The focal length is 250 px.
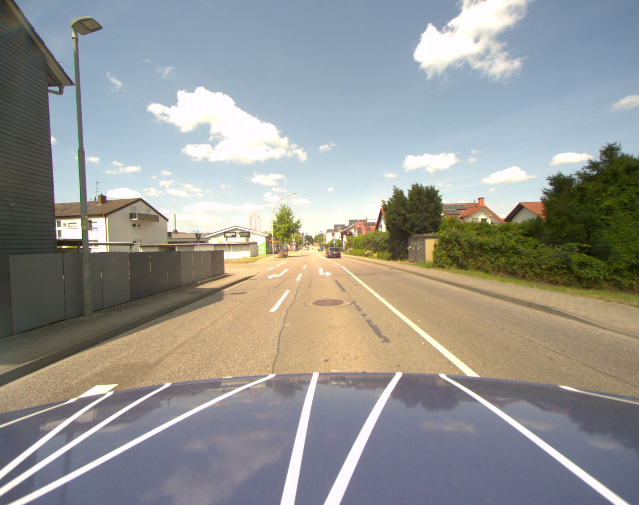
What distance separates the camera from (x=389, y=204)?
21.8 meters

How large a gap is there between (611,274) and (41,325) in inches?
848

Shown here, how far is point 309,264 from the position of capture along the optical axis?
2234 cm

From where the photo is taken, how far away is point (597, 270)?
40.6ft

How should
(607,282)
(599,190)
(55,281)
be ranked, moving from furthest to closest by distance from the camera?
(599,190)
(607,282)
(55,281)

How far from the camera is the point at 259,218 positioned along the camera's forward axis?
42.4m

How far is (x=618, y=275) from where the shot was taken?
41.0 feet

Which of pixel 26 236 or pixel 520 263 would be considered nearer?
pixel 26 236

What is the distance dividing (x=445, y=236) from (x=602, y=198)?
8.08m

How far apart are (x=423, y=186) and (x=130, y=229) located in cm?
4428

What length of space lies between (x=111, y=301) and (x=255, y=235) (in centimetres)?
4652

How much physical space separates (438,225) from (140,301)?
19.5 metres

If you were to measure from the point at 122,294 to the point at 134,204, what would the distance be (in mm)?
43353

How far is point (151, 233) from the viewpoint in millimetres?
43891

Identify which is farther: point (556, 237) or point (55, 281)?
point (556, 237)

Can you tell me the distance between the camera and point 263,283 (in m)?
12.4

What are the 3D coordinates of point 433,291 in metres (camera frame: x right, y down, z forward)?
(4.10, 1.40, 8.92)

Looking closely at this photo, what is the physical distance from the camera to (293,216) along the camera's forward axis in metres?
39.5

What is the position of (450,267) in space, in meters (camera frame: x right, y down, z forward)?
(7.52, 0.86, 14.23)

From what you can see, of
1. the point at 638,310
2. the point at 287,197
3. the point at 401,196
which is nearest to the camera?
the point at 638,310

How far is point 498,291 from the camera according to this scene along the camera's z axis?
26.6 feet

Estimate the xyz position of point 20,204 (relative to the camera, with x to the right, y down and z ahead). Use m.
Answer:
(-8.45, -1.37, 6.84)

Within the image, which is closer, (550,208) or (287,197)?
(550,208)
